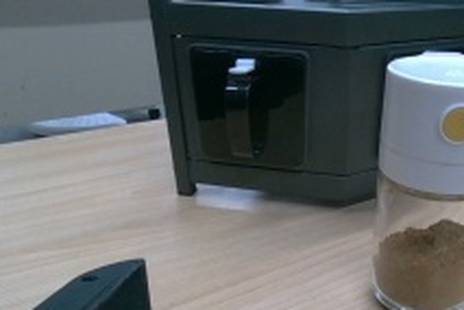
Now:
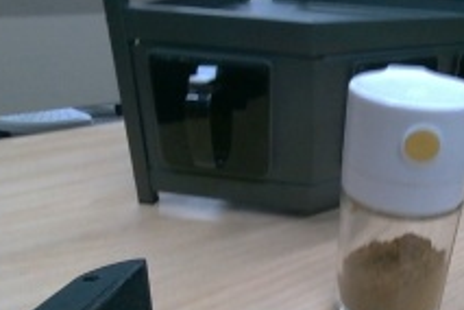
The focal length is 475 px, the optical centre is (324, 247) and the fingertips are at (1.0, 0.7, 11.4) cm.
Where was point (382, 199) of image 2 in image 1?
[419, 180]
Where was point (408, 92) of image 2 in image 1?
[446, 73]
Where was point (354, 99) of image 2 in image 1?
[391, 80]
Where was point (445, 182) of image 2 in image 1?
out of view
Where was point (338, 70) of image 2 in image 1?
[374, 61]
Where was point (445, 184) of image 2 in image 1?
out of view
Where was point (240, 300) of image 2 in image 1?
[277, 284]
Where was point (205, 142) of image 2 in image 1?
[244, 132]
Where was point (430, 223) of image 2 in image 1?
out of view
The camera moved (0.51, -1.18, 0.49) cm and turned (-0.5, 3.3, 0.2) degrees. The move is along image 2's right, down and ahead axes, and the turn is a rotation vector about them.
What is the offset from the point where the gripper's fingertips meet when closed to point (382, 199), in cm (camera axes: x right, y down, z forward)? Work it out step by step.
In image 1: (419, 180)
Lens distortion: small
Without the rotation = (419, 180) rotated by (0.5, -3.3, -0.2) degrees = (391, 176)
Parallax in y = 176 - 199 = -23 px
Pixels from centre = 176 - 247 = -71 px
Depth = (focal length * move down - pixels from centre * move ahead) / parallax = (475 * (-1.18) - (-71) * 0.49) / (-23) = (-560.5 - (-34.79)) / (-23) = -525.71 / (-23) = 22.9 cm
Right of the camera = (x - centre x) * depth / focal length = (382 - 324) * 22.9 / 475 = 2.8 cm
Down from the camera = (y - centre y) * depth / focal length = (199 - 247) * 22.9 / 475 = -2.3 cm
From the fingertips = (right, down, depth) - fingertips = (2.8, -2.3, 22.9) - (1.0, 0.7, 11.4) = (1.8, -3.0, 11.5) cm
Would the fingertips close on that exact spot? no
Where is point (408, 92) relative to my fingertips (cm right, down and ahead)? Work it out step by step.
In image 1: (446, 73)
Lens distortion: small
Without the rotation = (446, 73) rotated by (0.5, -3.3, -0.2) degrees = (417, 70)
Parallax in y = 70 - 92 = -22 px
Pixels from centre = 70 - 247 = -177 px
Depth = (focal length * move down - pixels from centre * move ahead) / parallax = (475 * (-1.18) - (-177) * 0.49) / (-22) = (-560.5 - (-86.73)) / (-22) = -473.77 / (-22) = 21.5 cm
Right of the camera = (x - centre x) * depth / focal length = (408 - 324) * 21.5 / 475 = 3.8 cm
Down from the camera = (y - centre y) * depth / focal length = (92 - 247) * 21.5 / 475 = -7.0 cm
From the fingertips = (right, down, depth) - fingertips = (3.8, -7.0, 21.5) - (1.0, 0.7, 11.4) = (2.8, -7.7, 10.1) cm
Would the fingertips close on that exact spot? no
